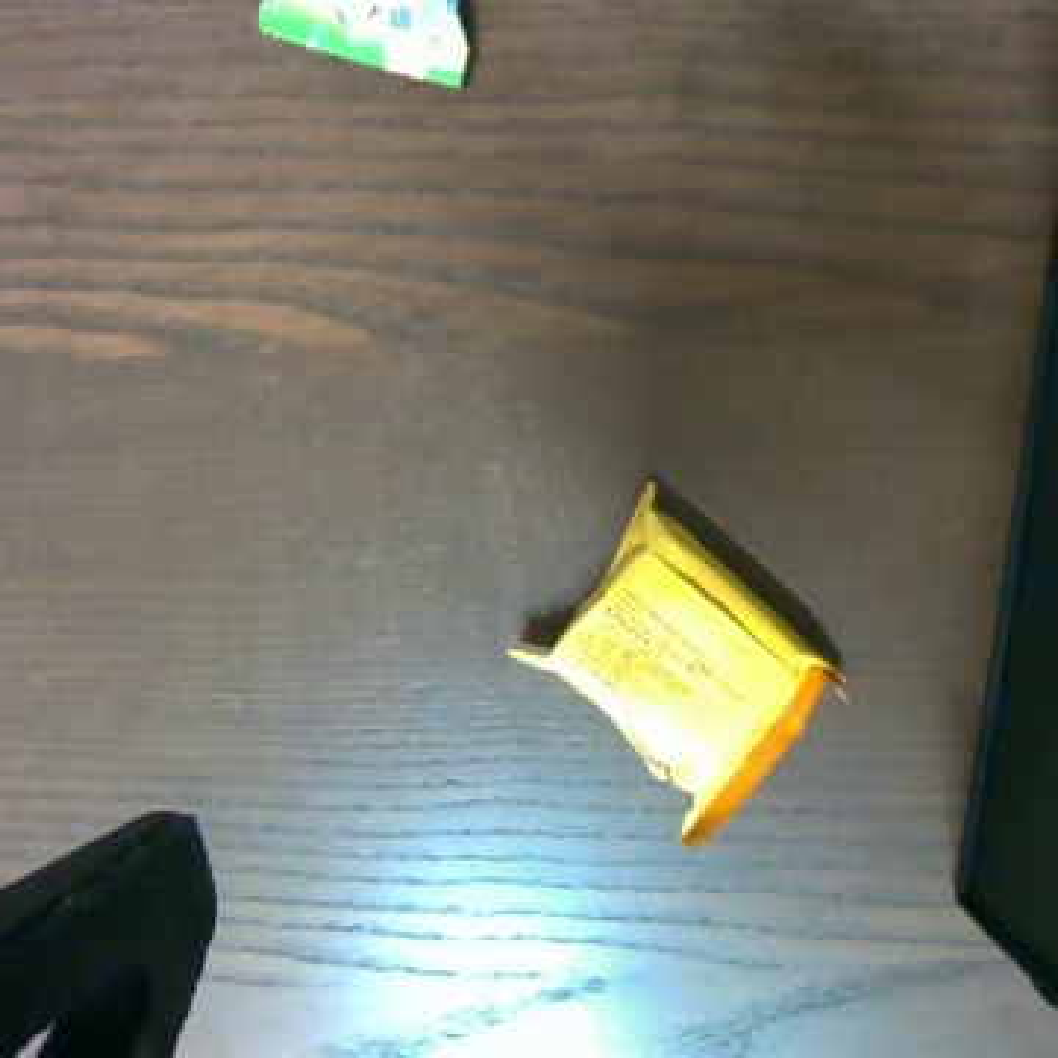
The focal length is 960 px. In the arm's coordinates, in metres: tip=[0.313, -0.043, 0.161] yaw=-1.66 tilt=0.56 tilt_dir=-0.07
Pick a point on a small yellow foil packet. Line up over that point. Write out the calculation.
Small yellow foil packet: at (677, 650)
Spot straight below the gripper: (642, 726)
Offset right in the image: about 0.008 m
Offset up in the image: about 0.019 m
Image right, in the arm's axes = (cos(yaw), sin(yaw)) = (cos(-1.66), sin(-1.66)) = (-0.089, -0.996)
Image up, in the arm's axes = (-sin(yaw), cos(yaw)) = (0.996, -0.089)
Move = offset right * image right + offset up * image up = 0.008 * (-0.089, -0.996) + 0.019 * (0.996, -0.089) = (0.018, -0.010) m
Target = tip + move = (0.313, -0.043) + (0.018, -0.010) = (0.331, -0.053) m
Length of the move = sqrt(0.018^2 + (-0.010)^2) = 0.021 m
Lined up already (within 0.02 m)? 0.021 >= 0.02, so no
